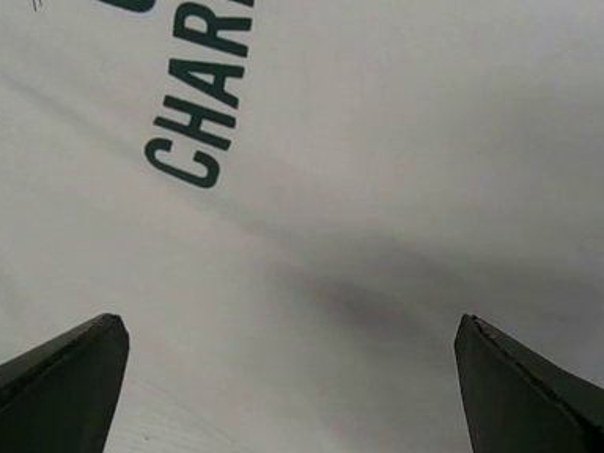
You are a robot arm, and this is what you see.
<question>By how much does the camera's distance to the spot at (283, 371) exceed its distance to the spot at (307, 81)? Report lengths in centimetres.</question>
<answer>4.2</answer>
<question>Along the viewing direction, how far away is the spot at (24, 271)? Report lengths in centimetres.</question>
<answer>29.1</answer>
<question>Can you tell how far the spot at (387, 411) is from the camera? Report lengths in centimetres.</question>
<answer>23.9</answer>
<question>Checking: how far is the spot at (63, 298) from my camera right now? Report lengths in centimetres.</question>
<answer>28.6</answer>
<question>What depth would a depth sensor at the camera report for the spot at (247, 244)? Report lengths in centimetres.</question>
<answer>23.8</answer>
